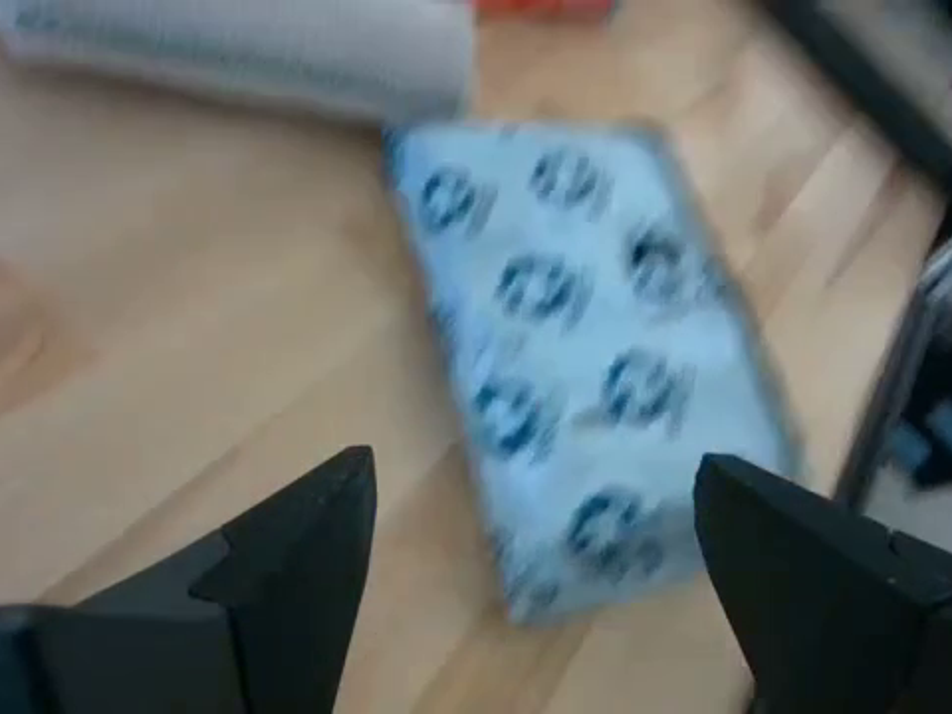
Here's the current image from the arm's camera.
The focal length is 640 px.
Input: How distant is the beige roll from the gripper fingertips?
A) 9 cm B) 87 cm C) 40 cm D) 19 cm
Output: D)
